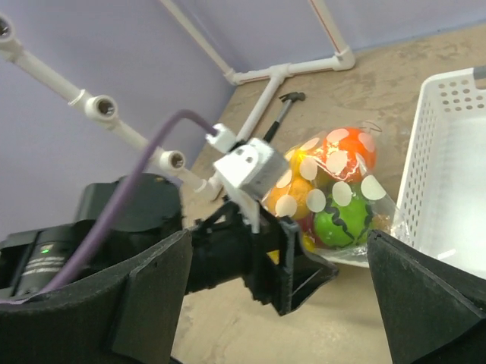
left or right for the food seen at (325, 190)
Right

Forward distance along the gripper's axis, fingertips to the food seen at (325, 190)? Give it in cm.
19.6 cm

